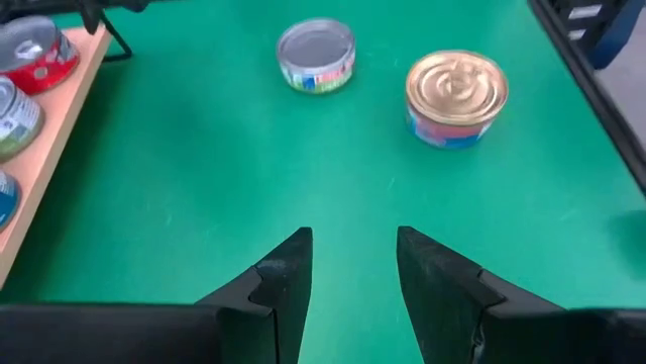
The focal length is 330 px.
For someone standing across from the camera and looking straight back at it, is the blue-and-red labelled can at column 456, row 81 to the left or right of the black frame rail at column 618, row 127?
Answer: right
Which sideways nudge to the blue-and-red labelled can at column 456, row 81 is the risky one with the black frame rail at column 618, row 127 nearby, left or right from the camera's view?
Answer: right
